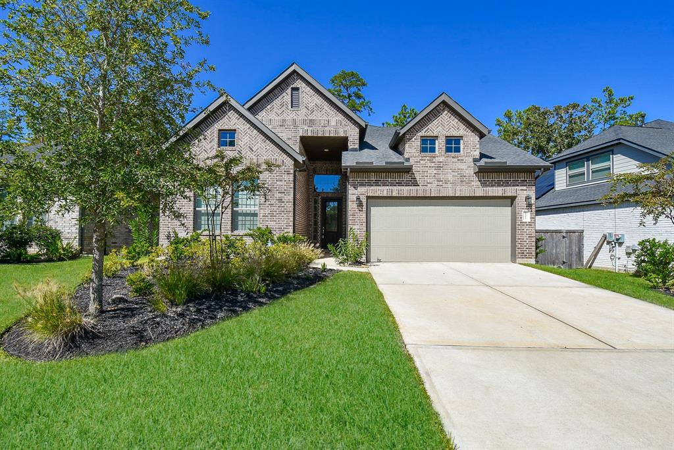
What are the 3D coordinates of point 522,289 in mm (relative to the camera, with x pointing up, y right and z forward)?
(-1482, 4295, 7375)

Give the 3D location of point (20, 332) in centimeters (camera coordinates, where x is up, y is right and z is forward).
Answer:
(-143, -422, 425)

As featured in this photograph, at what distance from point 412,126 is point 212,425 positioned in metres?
12.4

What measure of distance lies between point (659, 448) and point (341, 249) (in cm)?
938

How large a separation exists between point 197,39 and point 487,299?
7.02 metres

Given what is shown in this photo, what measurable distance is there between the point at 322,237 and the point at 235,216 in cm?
508

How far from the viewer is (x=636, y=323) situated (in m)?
4.94

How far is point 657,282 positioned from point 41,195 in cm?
1224

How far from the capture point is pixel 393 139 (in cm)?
1376

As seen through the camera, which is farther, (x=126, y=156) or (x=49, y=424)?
(x=126, y=156)

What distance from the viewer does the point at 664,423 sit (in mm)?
2484

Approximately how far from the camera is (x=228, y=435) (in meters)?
2.25

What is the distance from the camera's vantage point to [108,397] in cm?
273

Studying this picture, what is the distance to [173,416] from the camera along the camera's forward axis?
8.07 feet

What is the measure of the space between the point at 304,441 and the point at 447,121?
1293 centimetres

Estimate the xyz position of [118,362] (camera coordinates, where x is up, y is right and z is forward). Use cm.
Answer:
(-148, -235, 343)

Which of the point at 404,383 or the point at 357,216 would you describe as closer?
the point at 404,383

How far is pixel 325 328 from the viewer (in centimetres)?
444

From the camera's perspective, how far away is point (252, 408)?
2561mm

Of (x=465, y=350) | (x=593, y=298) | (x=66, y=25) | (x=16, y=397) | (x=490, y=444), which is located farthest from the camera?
(x=593, y=298)

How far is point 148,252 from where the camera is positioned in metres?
10.9

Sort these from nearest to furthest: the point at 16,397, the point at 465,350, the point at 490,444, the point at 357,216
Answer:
the point at 490,444
the point at 16,397
the point at 465,350
the point at 357,216
